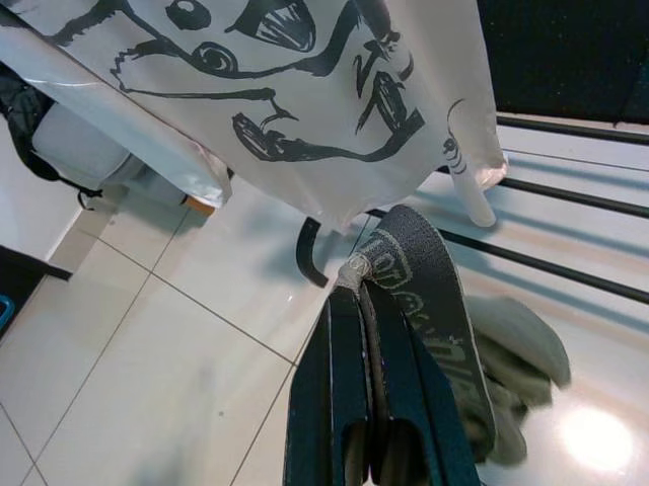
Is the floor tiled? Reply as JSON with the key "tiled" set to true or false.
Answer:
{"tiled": true}
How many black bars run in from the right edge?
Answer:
Three black bars run in from the right edge.
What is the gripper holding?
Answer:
It is holding a dark grey piece of fabric with lighter lettering, which looks like a sock.
what is distance between the grey-green garment at (421, 278) and the surface at (43, 89)
Use m.
Answer:
About 0.401 m apart.
Figure out whether the grey-green garment at (421, 278) or the surface at (43, 89) is nearer the camera.
Answer:
The grey-green garment at (421, 278) is closer.
